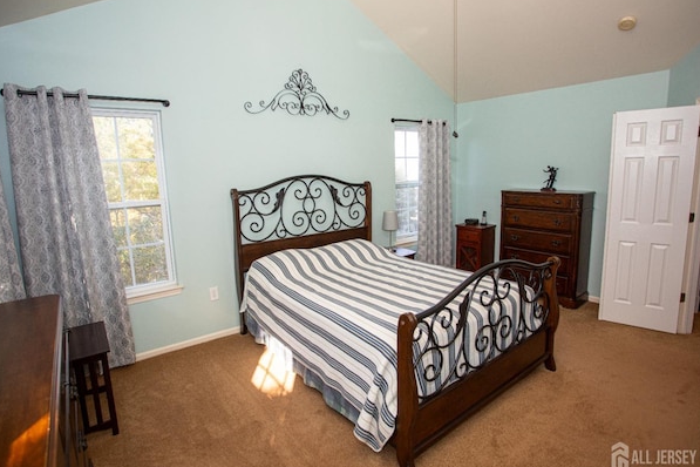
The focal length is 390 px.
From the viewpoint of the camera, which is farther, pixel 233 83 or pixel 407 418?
pixel 233 83

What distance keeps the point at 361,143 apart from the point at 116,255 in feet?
8.20

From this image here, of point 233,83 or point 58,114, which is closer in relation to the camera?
point 58,114

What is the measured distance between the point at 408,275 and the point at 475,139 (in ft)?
8.73

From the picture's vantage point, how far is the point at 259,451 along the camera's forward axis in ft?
7.03

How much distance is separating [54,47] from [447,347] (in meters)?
3.14

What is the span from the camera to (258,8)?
3345 mm

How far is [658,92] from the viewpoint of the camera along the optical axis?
3514 millimetres

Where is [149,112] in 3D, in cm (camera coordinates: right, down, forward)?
(-154, -93, 300)

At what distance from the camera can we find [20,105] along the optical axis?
2476 millimetres

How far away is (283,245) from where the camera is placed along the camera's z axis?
3.63 meters

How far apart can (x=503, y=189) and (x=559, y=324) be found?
1846 millimetres

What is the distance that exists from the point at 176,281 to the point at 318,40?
8.41ft

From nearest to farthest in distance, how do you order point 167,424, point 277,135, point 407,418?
point 407,418 → point 167,424 → point 277,135

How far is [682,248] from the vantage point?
3.16m

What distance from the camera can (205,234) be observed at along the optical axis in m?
3.33

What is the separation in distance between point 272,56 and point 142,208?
1.72 m

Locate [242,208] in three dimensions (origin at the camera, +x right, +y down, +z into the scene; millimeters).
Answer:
(-955, -225, 3455)

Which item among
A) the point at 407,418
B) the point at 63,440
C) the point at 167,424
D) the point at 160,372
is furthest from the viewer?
the point at 160,372

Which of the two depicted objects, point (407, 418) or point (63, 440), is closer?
point (63, 440)

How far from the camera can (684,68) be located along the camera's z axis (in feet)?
10.7

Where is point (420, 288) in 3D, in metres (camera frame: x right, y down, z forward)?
(0.51, 0.39, 2.79)

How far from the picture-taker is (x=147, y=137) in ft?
10.1
